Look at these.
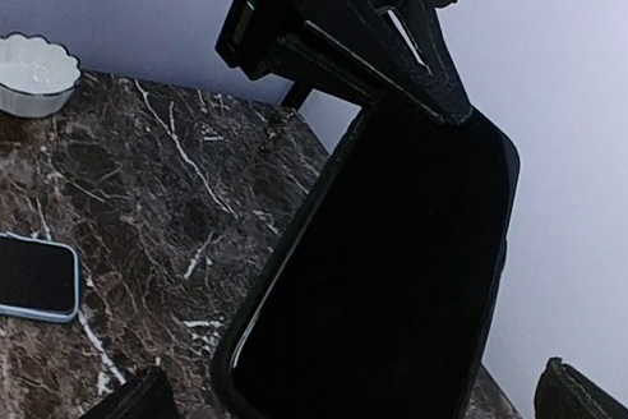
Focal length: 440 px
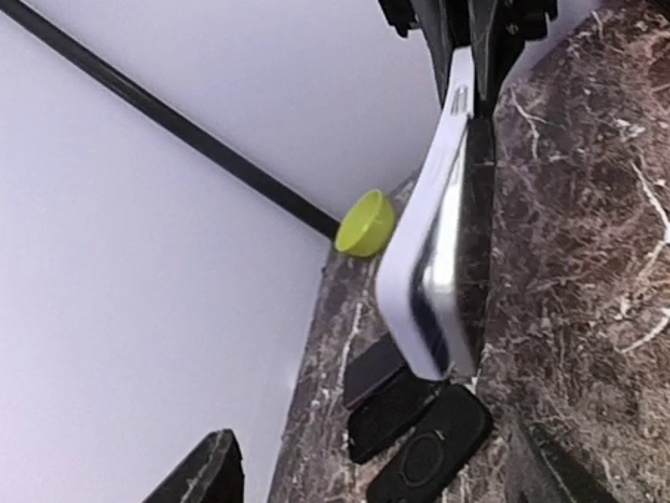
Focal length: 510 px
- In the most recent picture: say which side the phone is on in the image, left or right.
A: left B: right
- B
